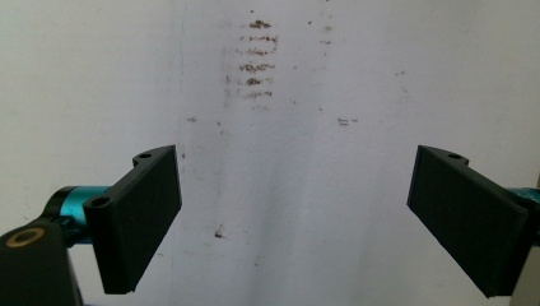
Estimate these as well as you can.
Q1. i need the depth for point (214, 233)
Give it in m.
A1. 0.243

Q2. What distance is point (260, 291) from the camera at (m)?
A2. 0.246

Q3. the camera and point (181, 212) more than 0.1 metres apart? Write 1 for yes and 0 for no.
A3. 1

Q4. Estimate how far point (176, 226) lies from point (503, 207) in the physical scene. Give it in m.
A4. 0.231

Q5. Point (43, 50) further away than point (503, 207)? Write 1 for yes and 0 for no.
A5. 1

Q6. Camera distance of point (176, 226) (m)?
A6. 0.244

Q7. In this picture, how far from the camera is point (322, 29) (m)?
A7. 0.219

